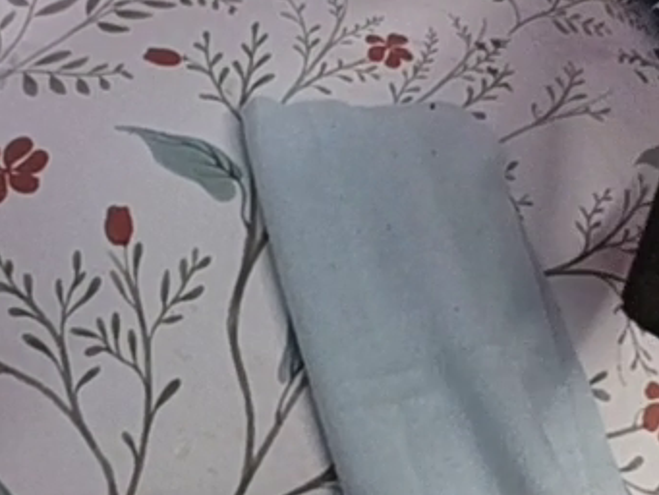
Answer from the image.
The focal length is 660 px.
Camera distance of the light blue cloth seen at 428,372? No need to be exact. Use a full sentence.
As far as I can tell, the light blue cloth seen at 428,372 is 5 inches from the camera.
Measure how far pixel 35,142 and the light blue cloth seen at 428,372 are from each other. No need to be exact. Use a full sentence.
distance from pixel 35,142 to the light blue cloth seen at 428,372 is roughly 4 inches
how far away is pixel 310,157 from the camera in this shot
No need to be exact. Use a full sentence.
The distance between the lens and pixel 310,157 is 6 inches.
